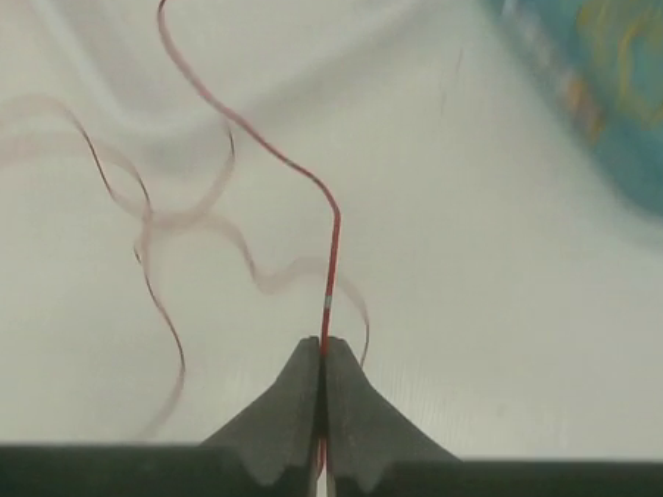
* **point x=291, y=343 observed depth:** 409 mm
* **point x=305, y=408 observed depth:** 97 mm
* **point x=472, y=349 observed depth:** 412 mm
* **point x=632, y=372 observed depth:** 412 mm
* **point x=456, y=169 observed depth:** 449 mm
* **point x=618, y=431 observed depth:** 400 mm
